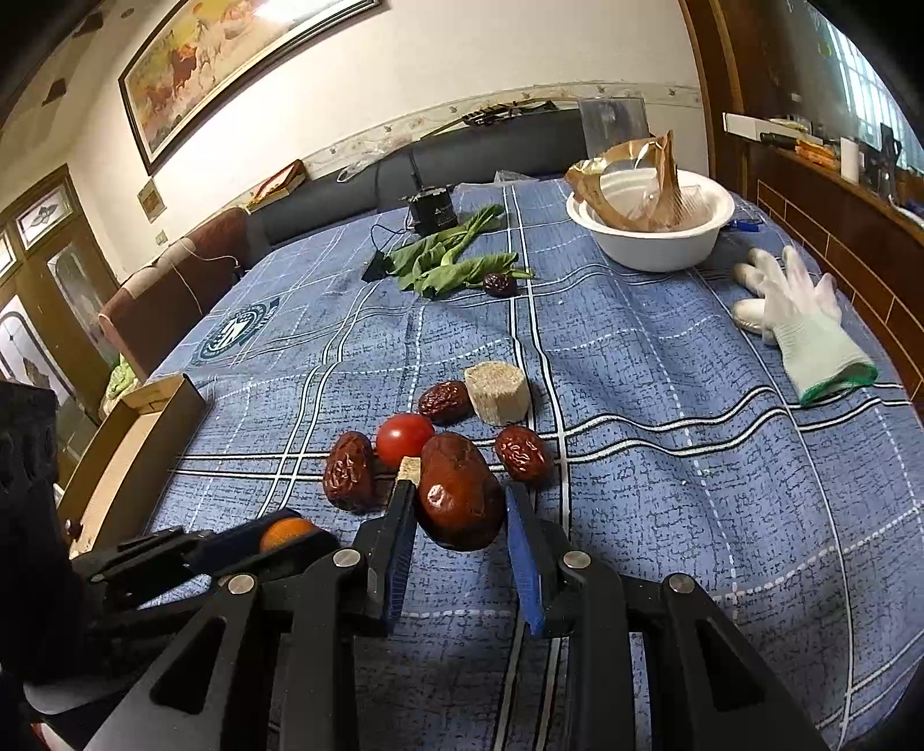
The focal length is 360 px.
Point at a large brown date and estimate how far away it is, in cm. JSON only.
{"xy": [347, 483], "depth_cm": 15.6}
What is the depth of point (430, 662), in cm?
10.5
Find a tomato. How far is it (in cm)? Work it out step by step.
Pixel: (402, 437)
Edges: (376, 453), (430, 421)
Size in the image = √((430 - 376)² + (453 - 421)²) = 63 px
Real size ≈ 3.0 cm
Distance = focal length · real size / size in the image = 360 · 3.0 / 63 = 17.1 cm
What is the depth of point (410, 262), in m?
0.357
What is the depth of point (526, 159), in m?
0.979
